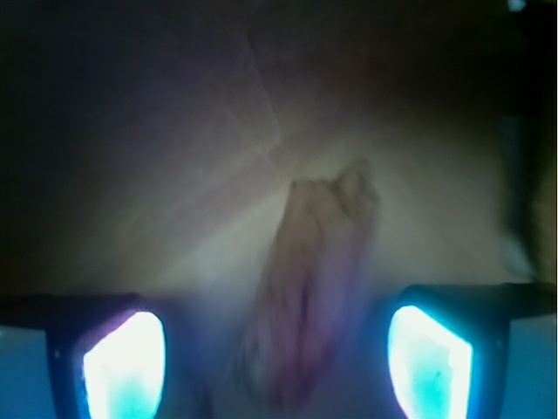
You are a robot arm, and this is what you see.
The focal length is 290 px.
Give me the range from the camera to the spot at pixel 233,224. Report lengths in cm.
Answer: 8.9
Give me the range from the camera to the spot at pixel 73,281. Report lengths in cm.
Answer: 8.3
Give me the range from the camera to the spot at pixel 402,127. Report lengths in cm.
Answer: 8.6
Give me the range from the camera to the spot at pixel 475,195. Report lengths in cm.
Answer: 8.4
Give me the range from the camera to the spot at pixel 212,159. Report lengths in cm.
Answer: 8.9
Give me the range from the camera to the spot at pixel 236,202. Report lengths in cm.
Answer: 9.0
